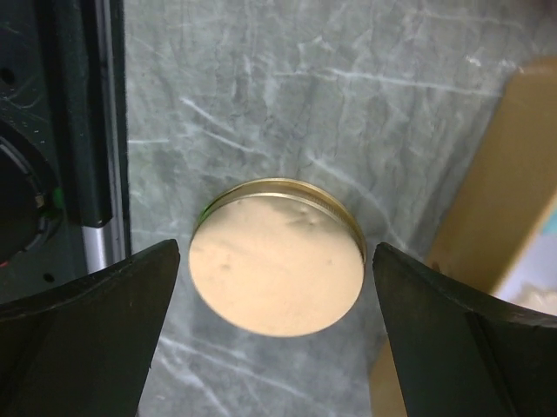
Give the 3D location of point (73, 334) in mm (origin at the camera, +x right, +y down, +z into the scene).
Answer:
(-49, 30, 79)

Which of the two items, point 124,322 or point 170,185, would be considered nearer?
point 124,322

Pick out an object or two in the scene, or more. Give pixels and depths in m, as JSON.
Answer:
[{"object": "gold lid", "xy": [277, 287], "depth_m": 0.163}, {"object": "marbled table", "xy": [305, 104], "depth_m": 0.133}]

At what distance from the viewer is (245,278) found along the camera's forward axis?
163mm

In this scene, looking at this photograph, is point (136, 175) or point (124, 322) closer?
point (124, 322)

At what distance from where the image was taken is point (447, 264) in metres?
0.137

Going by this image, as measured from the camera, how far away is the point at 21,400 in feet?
0.219

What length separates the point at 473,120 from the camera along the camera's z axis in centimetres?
12.8

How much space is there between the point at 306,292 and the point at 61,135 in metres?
0.129

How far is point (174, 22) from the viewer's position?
124 millimetres

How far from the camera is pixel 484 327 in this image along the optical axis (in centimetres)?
6.5

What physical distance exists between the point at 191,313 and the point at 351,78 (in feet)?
0.489

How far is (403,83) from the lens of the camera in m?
0.125

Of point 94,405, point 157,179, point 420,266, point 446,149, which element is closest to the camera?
point 94,405

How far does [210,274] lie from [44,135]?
93 mm

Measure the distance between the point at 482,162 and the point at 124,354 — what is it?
5.47 inches

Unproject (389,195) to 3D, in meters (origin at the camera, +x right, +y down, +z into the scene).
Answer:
(0.045, -0.005, 0.146)

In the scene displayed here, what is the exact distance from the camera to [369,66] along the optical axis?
0.406 ft
